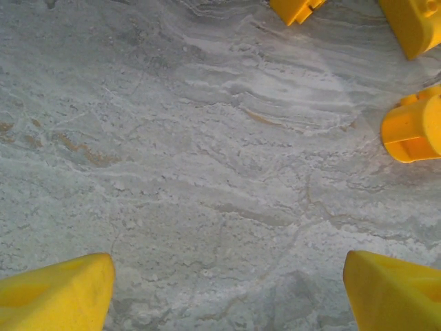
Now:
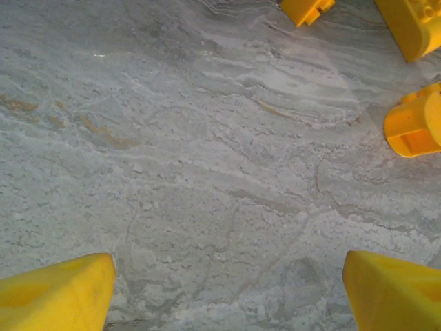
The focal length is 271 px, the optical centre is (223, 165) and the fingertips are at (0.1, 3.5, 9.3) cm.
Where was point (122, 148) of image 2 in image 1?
[103, 166]
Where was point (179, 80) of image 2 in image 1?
[161, 91]
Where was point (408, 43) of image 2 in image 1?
[409, 38]
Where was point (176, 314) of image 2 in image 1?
out of view
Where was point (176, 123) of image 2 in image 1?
[158, 137]
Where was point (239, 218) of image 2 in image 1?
[226, 233]
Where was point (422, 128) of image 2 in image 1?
[420, 136]
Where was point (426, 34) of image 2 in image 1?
[429, 28]
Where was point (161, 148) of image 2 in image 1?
[144, 164]
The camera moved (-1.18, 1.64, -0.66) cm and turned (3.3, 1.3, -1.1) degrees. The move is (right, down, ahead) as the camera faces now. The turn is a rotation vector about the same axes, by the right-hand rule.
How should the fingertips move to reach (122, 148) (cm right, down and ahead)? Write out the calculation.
Match in image 1: (103, 166)
Lens distortion: small
Without the rotation = (103, 166) rotated by (-3.3, -1.3, 1.1) degrees = (95, 179)
Shift in y = 179 - 148 = 31 px
Pixels from centre = 179 - 165 = 14 px
Depth = (focal length * move down - pixels from centre * move ahead) / shift = (271 * 1.64 - 14 * (-0.66)) / 31 = (444.44 - (-9.24)) / 31 = 453.68 / 31 = 14.6 cm
Right of the camera = (x - centre x) * depth / focal length = (122 - 223) * 14.6 / 271 = -5.4 cm
Down from the camera = (y - centre y) * depth / focal length = (148 - 165) * 14.6 / 271 = -0.9 cm
From the fingertips = (right, down, depth) - fingertips = (-5.4, -0.9, 14.6) - (0.1, 3.5, 9.3) = (-5.5, -4.4, 5.3) cm
If I closed now, would that point be between the fingertips? no
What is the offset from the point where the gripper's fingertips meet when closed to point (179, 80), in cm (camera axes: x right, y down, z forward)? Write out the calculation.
Match in image 1: (161, 91)
Lens distortion: small
Without the rotation = (161, 91) rotated by (-3.3, -1.3, 1.1) degrees = (157, 106)
Shift in y = 106 - 80 = 26 px
Pixels from centre = 106 - 165 = -59 px
Depth = (focal length * move down - pixels from centre * move ahead) / shift = (271 * 1.64 - (-59) * (-0.66)) / 26 = (444.44 - 38.94) / 26 = 405.5 / 26 = 15.6 cm
Right of the camera = (x - centre x) * depth / focal length = (179 - 223) * 15.6 / 271 = -2.5 cm
Down from the camera = (y - centre y) * depth / focal length = (80 - 165) * 15.6 / 271 = -4.9 cm
From the fingertips = (right, down, depth) - fingertips = (-2.5, -4.9, 15.6) - (0.1, 3.5, 9.3) = (-2.6, -8.4, 6.3) cm
If I closed now, would that point be between the fingertips? no
